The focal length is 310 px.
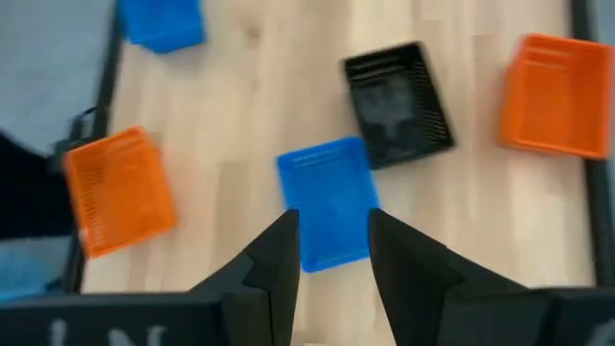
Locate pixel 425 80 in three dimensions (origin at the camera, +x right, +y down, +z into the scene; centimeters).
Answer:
(16.3, -12.9, 43.2)

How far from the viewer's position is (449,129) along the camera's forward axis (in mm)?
400

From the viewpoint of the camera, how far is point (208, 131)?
48.6 centimetres

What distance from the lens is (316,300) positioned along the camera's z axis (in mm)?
435

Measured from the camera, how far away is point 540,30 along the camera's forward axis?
0.476 metres

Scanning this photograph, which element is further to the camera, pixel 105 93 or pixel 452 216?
pixel 105 93

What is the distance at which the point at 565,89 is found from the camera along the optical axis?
0.448m

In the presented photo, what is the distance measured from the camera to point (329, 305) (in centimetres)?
43.3

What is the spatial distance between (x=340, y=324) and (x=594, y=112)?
442 millimetres

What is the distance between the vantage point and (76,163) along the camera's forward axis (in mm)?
440

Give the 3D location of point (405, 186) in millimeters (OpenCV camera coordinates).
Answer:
(142, 20, 452)

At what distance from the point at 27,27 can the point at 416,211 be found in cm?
199.8

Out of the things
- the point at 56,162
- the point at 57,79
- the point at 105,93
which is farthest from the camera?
the point at 57,79

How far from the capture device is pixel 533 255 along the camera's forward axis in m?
0.424

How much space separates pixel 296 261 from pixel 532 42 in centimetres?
50.6

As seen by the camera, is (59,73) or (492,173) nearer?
(492,173)

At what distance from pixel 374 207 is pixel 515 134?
211mm

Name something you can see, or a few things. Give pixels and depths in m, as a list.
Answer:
- adjoining blue basket (327, 201): 0.456 m
